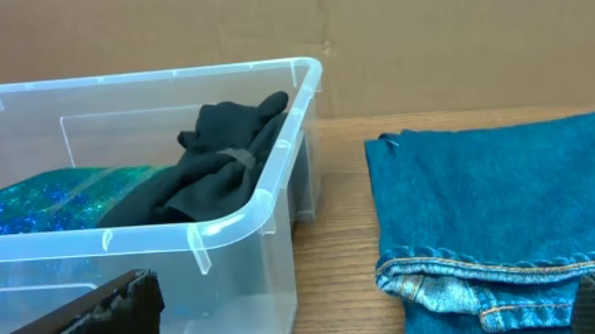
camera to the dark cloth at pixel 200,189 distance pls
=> 30.8 cm.
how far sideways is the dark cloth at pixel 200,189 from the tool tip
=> 11.6 cm to the left.
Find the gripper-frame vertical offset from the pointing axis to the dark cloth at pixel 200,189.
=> 9.3 cm down.
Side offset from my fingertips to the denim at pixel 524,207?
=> 11.8 cm to the right.
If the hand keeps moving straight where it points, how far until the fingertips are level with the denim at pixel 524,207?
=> 21.2 cm.
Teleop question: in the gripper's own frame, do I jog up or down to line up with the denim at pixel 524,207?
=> Down.
